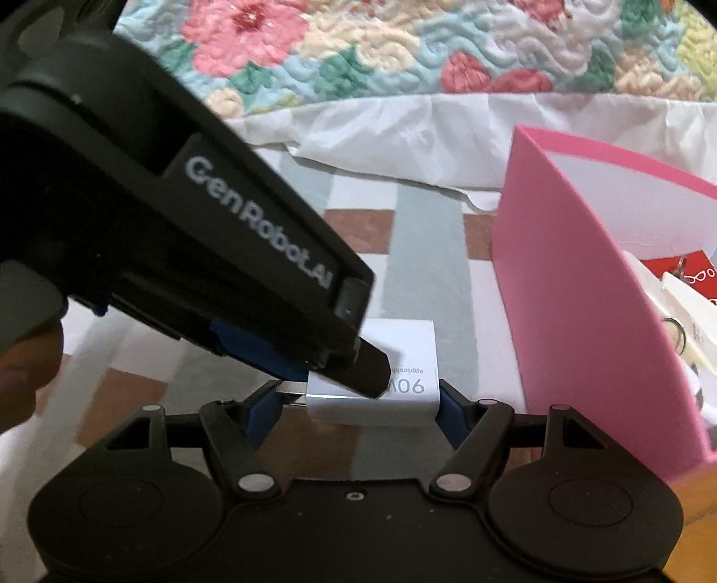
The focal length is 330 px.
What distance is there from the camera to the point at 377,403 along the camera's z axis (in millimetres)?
118

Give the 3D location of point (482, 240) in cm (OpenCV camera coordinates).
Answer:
(11.0, -6.0, 26.7)

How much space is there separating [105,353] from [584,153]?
0.398 meters

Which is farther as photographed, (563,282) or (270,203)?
(563,282)

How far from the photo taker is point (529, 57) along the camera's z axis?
0.194 metres

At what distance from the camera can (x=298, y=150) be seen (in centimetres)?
32.6

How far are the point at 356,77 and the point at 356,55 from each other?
0.024m

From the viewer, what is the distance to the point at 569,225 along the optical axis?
115mm

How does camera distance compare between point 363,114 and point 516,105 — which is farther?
point 363,114

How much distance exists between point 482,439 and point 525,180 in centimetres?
15.1

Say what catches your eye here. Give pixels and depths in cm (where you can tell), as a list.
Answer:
- flowered quilt (403, 45): 23.4 cm
- pink box (583, 314): 10.7 cm
- small metal ring (677, 334)

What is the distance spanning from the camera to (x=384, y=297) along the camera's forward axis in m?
0.235

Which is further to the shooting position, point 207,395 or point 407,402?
point 207,395

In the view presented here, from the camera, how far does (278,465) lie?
0.531ft

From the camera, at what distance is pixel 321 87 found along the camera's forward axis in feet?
0.924

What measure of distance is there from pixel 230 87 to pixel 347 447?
1.193 feet

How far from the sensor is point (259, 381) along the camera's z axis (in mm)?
198

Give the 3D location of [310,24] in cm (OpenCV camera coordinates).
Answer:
(-4.4, -29.2, 24.7)
